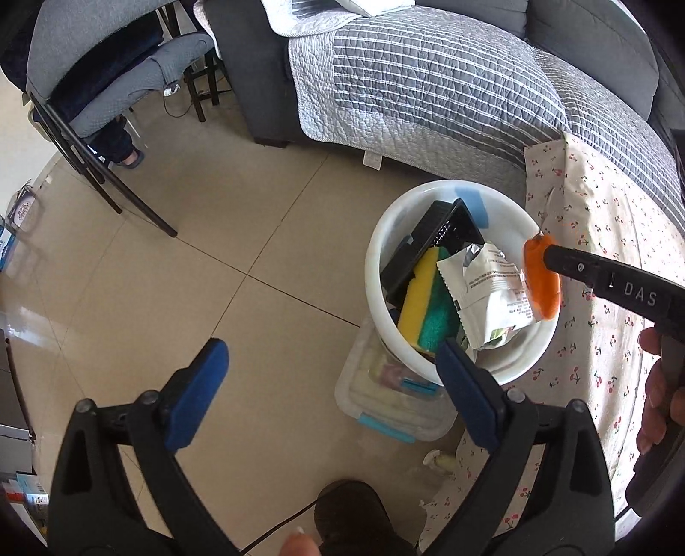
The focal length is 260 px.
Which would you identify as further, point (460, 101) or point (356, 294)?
point (356, 294)

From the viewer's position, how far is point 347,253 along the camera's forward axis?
56.2 centimetres

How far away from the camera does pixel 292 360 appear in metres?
0.476

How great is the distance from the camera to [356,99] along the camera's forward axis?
1.445 feet

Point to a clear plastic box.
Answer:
(385, 406)

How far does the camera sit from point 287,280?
0.548 meters

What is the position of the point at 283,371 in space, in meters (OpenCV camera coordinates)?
(-0.092, 0.194, 0.468)

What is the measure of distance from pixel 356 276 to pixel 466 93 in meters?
0.415

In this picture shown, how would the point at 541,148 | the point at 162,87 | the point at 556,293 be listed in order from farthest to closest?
the point at 162,87 → the point at 541,148 → the point at 556,293

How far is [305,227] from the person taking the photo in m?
0.599

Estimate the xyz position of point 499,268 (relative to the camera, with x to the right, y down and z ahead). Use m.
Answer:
(0.130, 0.000, 0.174)

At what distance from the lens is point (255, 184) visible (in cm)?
67.9

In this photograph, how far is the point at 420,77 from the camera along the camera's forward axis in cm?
34.4

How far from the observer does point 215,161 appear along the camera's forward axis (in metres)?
0.751

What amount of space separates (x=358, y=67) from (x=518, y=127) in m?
0.304

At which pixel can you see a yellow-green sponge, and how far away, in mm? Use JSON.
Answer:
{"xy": [421, 308], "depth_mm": 197}

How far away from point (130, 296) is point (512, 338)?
81.3 centimetres

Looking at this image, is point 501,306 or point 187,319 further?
point 187,319

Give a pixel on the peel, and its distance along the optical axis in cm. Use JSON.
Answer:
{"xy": [541, 287], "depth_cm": 15.5}

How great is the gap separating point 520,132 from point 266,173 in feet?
2.068

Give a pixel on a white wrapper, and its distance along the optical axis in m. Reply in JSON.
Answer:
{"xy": [487, 291], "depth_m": 0.164}
